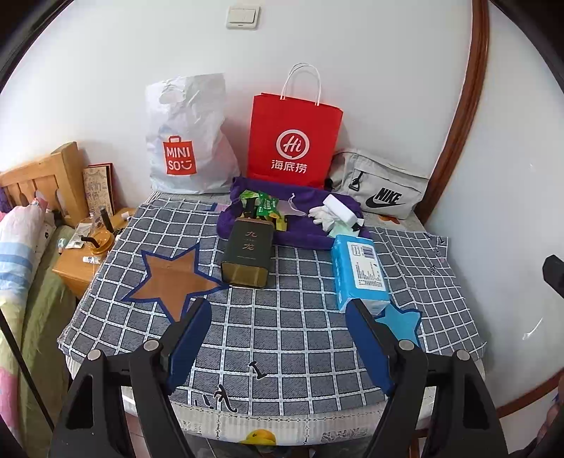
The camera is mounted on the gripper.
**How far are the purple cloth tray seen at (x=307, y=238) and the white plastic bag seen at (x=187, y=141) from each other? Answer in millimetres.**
345

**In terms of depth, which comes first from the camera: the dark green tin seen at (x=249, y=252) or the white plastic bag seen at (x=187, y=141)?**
dark green tin

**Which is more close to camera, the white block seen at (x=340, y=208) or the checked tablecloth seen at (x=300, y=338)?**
checked tablecloth

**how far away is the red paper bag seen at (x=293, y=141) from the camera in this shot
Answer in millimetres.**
515

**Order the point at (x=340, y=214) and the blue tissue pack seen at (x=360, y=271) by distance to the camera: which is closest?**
blue tissue pack seen at (x=360, y=271)

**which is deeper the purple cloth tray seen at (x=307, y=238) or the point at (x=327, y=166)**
point at (x=327, y=166)

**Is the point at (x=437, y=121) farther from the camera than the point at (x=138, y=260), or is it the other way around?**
point at (x=437, y=121)

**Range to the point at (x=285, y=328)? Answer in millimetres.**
336

